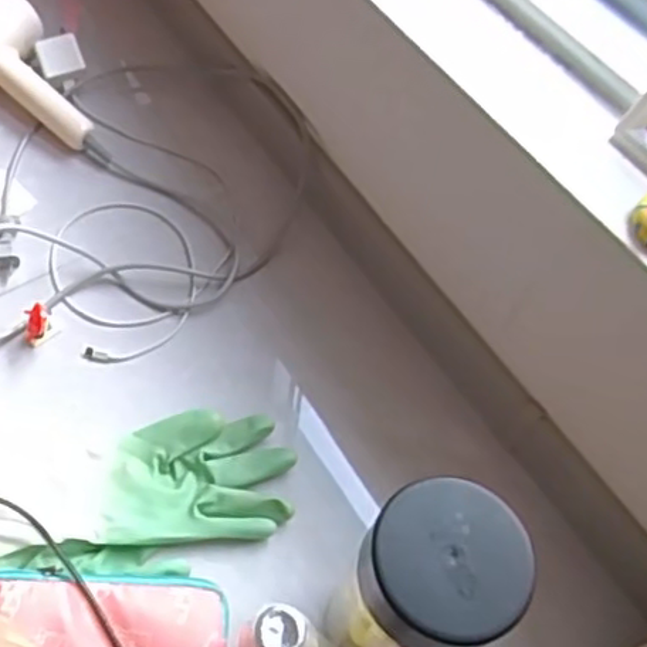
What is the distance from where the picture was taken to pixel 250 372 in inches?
28.41

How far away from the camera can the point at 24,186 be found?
2.648ft

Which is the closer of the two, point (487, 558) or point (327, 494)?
point (487, 558)

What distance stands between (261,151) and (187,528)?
0.402m

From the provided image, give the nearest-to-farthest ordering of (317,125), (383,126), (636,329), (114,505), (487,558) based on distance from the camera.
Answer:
(487,558) < (636,329) < (114,505) < (383,126) < (317,125)

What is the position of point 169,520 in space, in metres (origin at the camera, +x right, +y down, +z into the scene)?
(-0.123, 0.156, 0.642)

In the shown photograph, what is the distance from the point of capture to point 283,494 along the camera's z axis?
0.669 m

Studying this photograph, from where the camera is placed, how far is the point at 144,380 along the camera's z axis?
714 millimetres

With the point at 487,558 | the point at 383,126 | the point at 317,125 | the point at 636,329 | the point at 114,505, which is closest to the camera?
the point at 487,558

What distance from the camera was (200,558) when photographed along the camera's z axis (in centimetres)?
65.2

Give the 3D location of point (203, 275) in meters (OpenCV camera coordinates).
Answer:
(-0.115, -0.046, 0.761)

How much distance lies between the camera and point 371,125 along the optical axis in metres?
0.741

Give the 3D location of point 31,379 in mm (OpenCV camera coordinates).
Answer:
(-264, 51, 709)

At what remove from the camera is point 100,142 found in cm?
83.0

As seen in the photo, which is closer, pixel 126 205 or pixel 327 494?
pixel 327 494

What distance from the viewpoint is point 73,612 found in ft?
1.928

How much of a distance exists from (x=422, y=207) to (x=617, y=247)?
0.234 meters

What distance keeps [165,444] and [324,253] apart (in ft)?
0.815

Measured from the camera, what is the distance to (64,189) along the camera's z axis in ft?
2.672

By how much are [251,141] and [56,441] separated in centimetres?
37.6

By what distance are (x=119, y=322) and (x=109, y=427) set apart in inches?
4.34

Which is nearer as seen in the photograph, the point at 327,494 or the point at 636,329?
the point at 636,329
